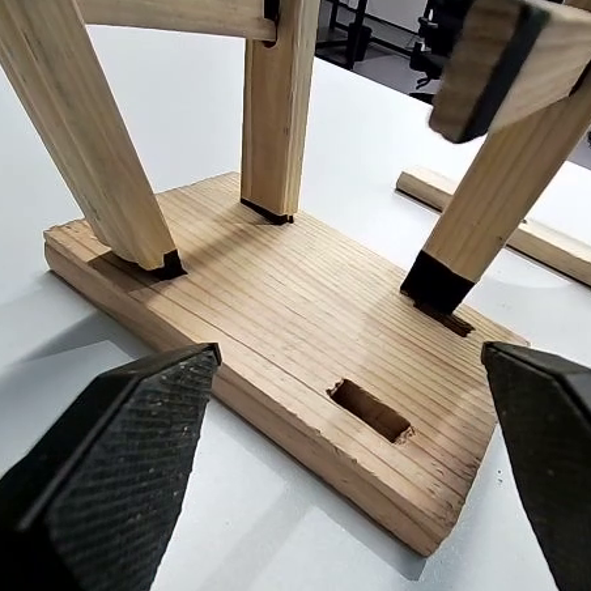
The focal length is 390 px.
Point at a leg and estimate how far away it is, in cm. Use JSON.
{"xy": [279, 68], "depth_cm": 20.8}
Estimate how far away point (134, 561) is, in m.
0.063
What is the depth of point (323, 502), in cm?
15.5
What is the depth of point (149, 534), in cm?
6.8
